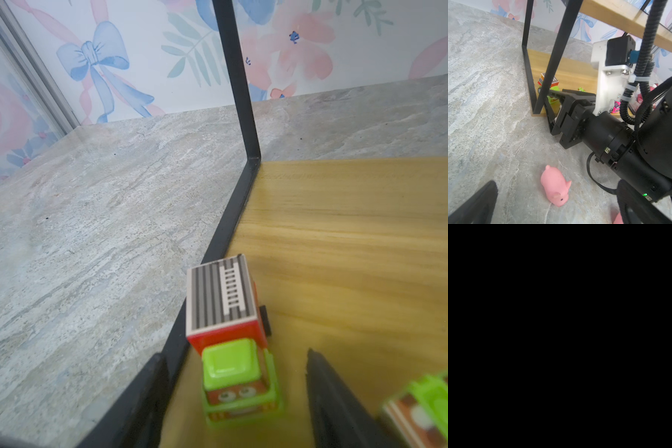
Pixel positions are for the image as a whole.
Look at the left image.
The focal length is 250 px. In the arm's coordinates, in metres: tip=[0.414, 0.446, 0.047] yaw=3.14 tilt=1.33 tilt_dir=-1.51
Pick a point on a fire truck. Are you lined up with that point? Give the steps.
Fire truck: pixel (222, 299)
Where the gripper would land if lowered straight down: (233, 366)
Gap right in the picture ≈ 0.004 m
Gap up in the picture ≈ 0.007 m
Picture right, in the arm's axes = (cos(yaw), sin(yaw)) = (cos(3.14), sin(3.14)) = (-1.000, 0.002)
Picture up, in the arm's axes = (-sin(yaw), cos(yaw)) = (-0.002, -1.000)
Move = gap right × picture right + gap up × picture up = 0.004 × (-1.000, 0.002) + 0.007 × (-0.002, -1.000) = (-0.004, -0.007) m
New position = tip + move = (0.414, 0.446) + (-0.004, -0.007) = (0.410, 0.439) m
Distance to move = √((-0.004)² + (-0.007)²) = 0.008 m
Lined up (within 0.02 m)? 0.008 < 0.02, so yes
